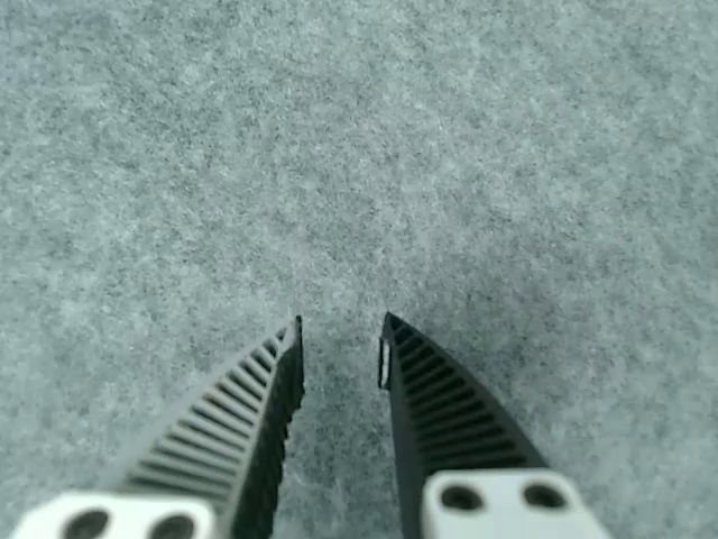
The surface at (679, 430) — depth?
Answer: 175 millimetres
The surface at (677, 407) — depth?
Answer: 175 millimetres
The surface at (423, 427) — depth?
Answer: 87 millimetres
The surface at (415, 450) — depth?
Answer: 82 millimetres
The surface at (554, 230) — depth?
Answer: 170 millimetres
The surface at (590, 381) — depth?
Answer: 169 millimetres
